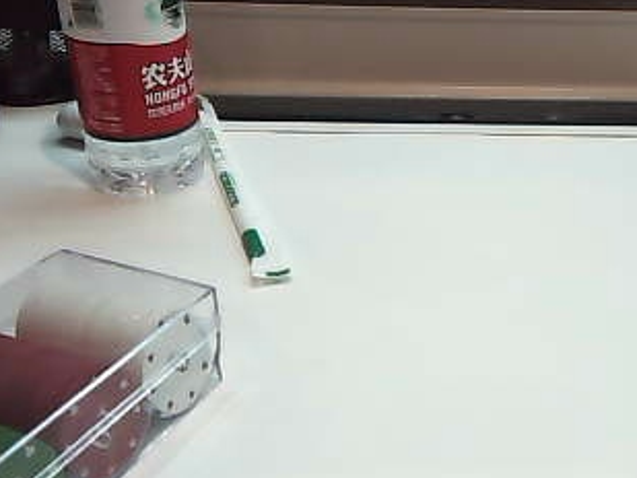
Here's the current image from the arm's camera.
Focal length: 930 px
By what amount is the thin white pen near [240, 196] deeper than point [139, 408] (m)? 0.188 m
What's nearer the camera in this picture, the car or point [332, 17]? not in this picture
